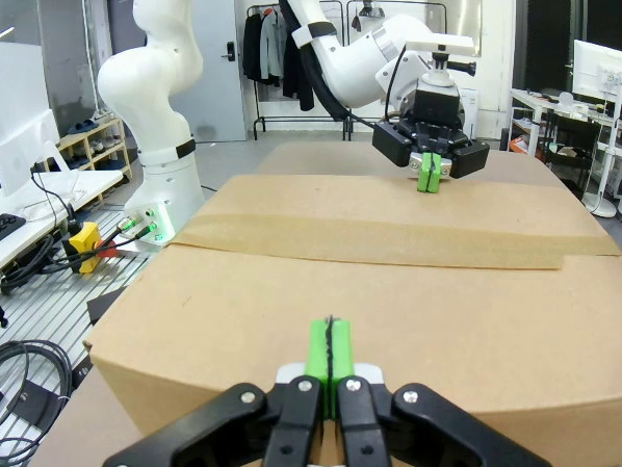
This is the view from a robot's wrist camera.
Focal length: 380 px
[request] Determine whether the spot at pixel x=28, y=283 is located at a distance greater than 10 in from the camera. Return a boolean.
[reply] true
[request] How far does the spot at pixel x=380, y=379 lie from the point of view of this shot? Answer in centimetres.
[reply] Looks like 12 cm.
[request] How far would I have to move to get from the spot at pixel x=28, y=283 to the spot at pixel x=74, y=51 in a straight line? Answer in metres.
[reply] 3.13 m
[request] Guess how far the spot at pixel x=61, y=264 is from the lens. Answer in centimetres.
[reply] I'd say 62 cm.
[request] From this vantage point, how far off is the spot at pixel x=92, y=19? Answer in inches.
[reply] The camera is 110 in from the spot at pixel x=92, y=19.
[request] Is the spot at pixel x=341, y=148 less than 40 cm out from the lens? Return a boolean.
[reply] false
